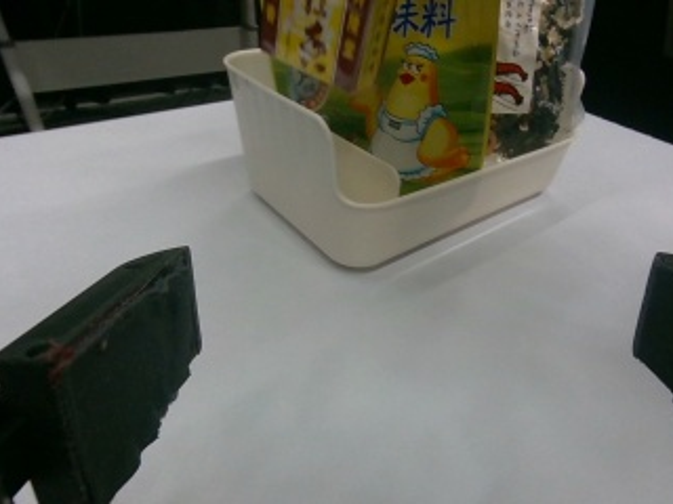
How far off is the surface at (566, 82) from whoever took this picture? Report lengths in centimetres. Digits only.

30.8

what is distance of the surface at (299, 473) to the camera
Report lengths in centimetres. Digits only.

17.4

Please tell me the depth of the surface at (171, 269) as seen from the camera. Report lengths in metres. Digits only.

0.082

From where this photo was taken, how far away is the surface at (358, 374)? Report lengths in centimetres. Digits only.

21.1

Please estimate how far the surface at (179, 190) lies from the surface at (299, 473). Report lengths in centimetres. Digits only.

22.8

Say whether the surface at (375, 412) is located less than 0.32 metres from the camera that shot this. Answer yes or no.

yes

